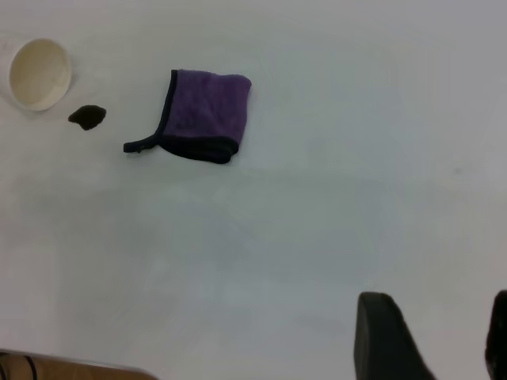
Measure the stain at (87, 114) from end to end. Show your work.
True size ≈ 3.3 cm
Endpoints: (81, 127), (93, 105)
Size in the image = √((93 − 81)² + (127 − 105)²) = 25 px
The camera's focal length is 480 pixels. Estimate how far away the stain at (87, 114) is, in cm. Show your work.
Depth = focal length × true size ÷ size in the image = 480 × 3.3 ÷ 25 = 63.4 cm
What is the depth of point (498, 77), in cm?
62.3
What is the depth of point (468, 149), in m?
0.567
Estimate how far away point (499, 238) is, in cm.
50.9
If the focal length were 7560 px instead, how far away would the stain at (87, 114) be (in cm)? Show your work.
Depth = focal length × true size ÷ size in the image = 7560 × 3.3 ÷ 25 = 997.9 cm
